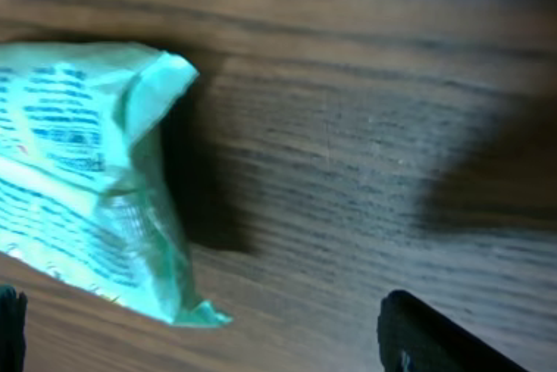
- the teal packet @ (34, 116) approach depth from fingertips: 3.0 cm.
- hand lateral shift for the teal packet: 4.1 cm left.
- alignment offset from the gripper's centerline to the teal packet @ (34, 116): 4.1 cm left, then 3.0 cm up.
